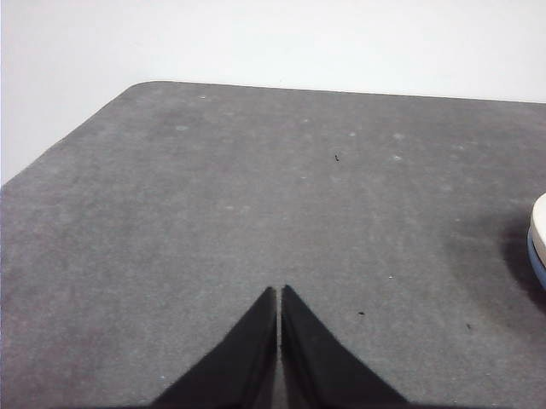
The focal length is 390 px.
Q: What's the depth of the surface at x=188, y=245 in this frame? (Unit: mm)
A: 323 mm.
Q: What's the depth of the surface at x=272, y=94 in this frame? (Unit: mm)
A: 680 mm.
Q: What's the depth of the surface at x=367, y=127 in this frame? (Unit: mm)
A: 569 mm.
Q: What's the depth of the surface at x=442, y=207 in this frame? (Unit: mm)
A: 393 mm.
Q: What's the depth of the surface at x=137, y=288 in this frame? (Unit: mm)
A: 281 mm.
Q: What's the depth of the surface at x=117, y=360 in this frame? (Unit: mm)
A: 232 mm.
